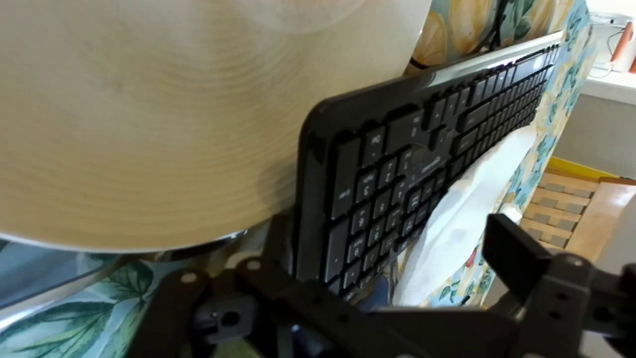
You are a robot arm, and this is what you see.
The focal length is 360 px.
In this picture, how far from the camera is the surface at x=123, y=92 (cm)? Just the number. 11.0
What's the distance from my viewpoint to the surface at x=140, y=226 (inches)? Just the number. 4.6
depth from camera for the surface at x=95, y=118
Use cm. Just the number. 10.4
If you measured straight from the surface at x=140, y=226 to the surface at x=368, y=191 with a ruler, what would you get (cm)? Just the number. 10.2
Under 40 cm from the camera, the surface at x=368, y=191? Yep.
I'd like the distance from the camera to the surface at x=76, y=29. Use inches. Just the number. 3.8
